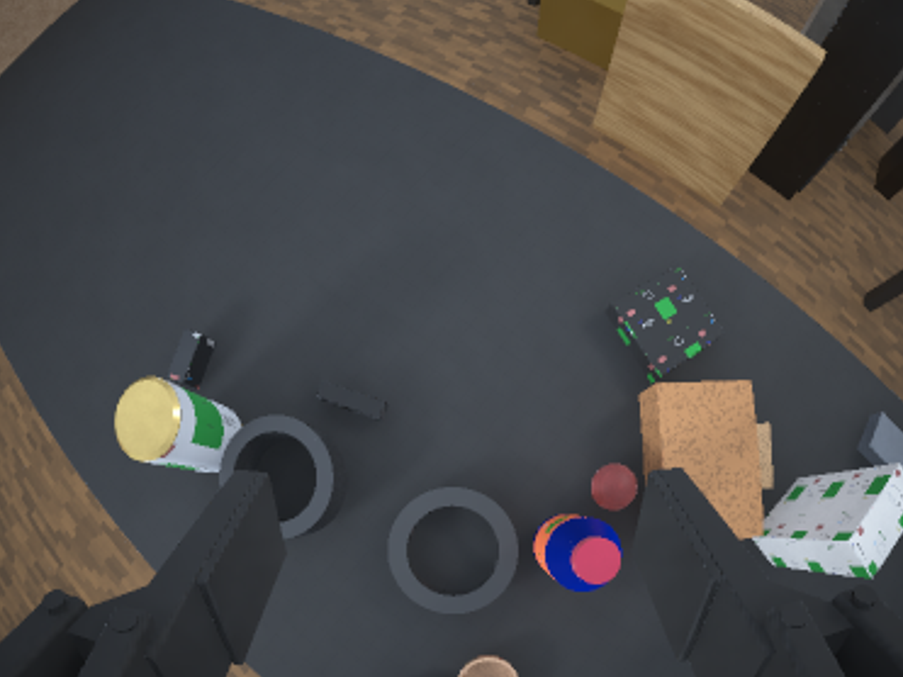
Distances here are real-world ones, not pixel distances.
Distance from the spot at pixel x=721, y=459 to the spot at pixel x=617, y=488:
9.6 centimetres
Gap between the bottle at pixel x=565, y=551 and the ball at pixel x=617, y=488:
1.7 centimetres
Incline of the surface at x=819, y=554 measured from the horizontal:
90 degrees
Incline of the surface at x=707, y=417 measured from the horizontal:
0 degrees
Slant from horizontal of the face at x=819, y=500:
90 degrees
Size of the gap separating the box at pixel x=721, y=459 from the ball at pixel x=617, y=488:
1.5 centimetres
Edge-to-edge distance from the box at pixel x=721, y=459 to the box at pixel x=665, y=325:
1.0 centimetres
